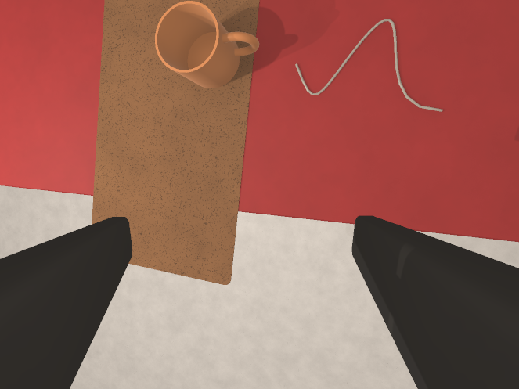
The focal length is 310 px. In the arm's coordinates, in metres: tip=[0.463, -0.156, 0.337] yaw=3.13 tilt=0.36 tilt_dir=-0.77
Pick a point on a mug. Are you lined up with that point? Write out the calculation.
Mug: at (196, 41)
Spot straight below the gripper: (302, 179)
Gap right in the picture ~ -0.148 m
Gap up in the picture ~ 0.193 m
Picture right, in the arm's axes = (cos(yaw), sin(yaw)) = (cos(3.13), sin(3.13)) = (-1.000, 0.012)
Picture up, in the arm's axes = (-sin(yaw), cos(yaw)) = (-0.012, -1.000)
Move = gap right * picture right + gap up * picture up = -0.148 * (-1.000, 0.012) + 0.193 * (-0.012, -1.000) = (0.146, -0.195) m
Target = tip + move = (0.463, -0.156) + (0.146, -0.195) = (0.609, -0.351) m
Length of the move = sqrt(0.146**2 + (-0.195)**2) = 0.244 m
Lined up (within 0.02 m)? 0.244 >= 0.02, so no
